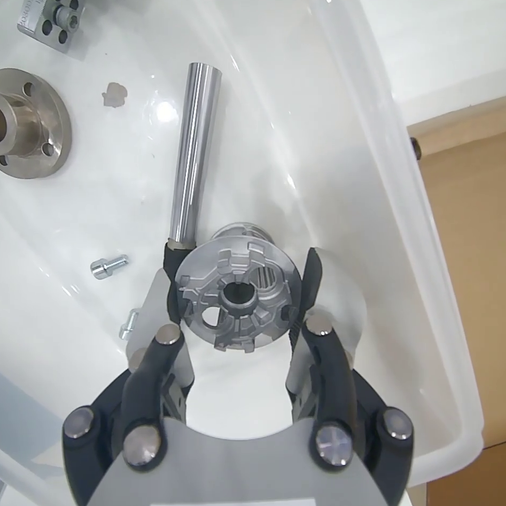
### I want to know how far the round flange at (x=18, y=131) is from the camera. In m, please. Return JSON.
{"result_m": 0.12}

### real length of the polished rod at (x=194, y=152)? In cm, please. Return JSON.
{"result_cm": 10}

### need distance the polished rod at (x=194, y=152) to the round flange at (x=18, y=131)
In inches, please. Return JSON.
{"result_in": 3}

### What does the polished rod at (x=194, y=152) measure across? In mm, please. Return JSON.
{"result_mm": 16}

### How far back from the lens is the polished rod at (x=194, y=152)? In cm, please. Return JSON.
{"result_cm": 14}

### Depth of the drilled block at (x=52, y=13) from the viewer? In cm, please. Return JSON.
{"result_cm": 11}

